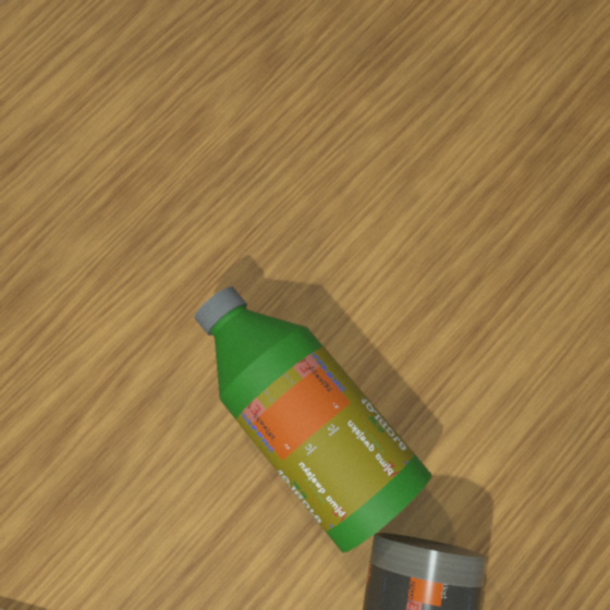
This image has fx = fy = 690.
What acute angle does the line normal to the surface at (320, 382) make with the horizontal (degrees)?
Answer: 61
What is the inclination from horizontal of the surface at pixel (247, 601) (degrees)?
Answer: 0
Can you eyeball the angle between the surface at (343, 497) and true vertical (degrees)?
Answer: 66
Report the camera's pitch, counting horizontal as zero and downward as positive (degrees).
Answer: 77
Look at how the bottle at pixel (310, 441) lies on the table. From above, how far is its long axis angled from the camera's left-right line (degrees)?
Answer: 50
